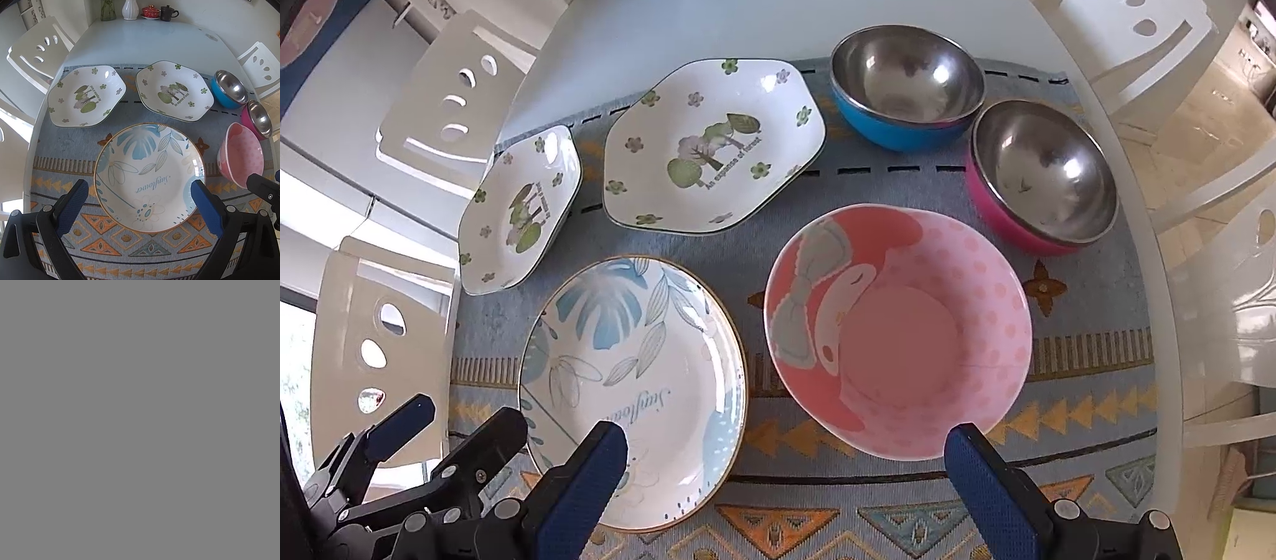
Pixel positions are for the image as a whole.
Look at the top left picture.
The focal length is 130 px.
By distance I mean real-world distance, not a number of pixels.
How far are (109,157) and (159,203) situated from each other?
0.413ft

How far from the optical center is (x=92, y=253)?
0.590 feet

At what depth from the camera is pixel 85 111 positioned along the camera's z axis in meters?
0.28

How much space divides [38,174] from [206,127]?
0.41 meters

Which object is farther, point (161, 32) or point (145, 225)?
point (161, 32)

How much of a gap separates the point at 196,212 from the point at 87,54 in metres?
0.61

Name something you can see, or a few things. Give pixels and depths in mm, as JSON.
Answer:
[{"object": "bench", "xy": [144, 41], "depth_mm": 463}, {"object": "round Sunflower plate", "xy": [151, 177], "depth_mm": 237}]

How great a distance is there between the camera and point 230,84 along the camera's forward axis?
317mm

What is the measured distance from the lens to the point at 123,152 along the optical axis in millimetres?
247

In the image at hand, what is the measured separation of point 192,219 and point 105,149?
22.2cm

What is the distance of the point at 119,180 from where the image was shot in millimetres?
231

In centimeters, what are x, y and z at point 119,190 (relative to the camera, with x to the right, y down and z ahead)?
(-3.8, 9.0, 22.5)

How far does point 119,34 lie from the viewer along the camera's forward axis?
1.601ft

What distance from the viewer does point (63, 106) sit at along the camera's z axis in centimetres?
27.6

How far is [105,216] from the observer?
0.699 feet

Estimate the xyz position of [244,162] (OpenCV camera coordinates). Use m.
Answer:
(0.259, 0.053, 0.247)

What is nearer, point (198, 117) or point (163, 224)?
point (163, 224)
